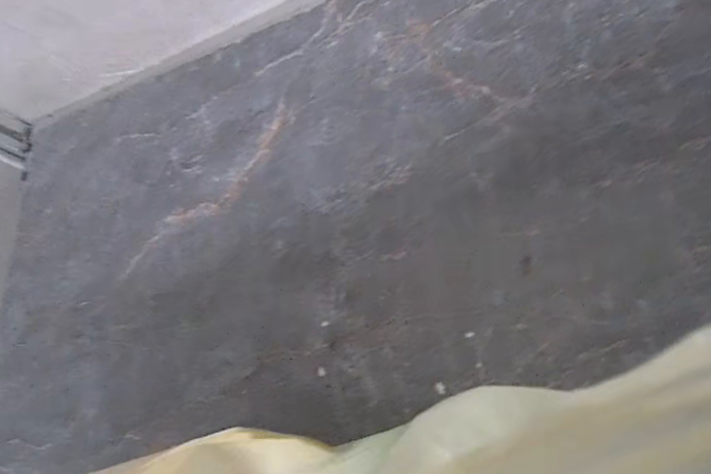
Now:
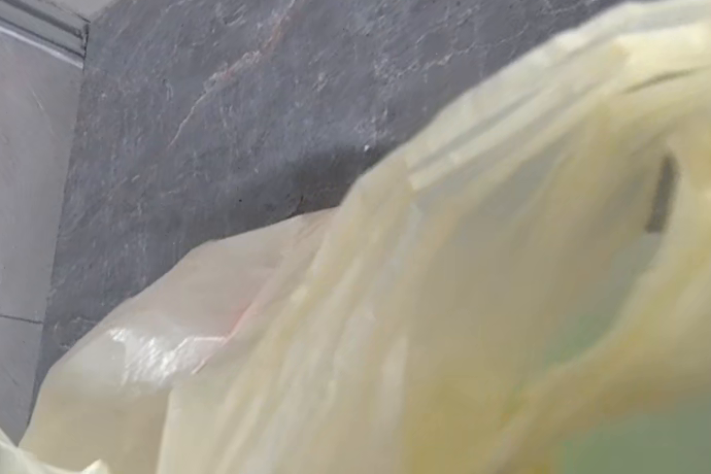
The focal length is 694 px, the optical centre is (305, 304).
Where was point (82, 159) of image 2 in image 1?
[22, 271]
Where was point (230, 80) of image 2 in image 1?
[184, 226]
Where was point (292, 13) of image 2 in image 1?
[249, 174]
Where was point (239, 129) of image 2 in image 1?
[194, 277]
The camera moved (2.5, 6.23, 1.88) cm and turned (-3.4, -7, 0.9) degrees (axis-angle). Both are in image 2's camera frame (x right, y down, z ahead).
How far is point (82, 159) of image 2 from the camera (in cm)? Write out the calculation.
Match in image 1: (22, 271)
Lens distortion: small, but non-square pixels can throw off triangulation
Depth by eye ≈ 63.5 cm
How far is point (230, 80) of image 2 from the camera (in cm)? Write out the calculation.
Match in image 1: (184, 226)
Lens distortion: small, but non-square pixels can throw off triangulation
Depth by eye ≈ 46.5 cm
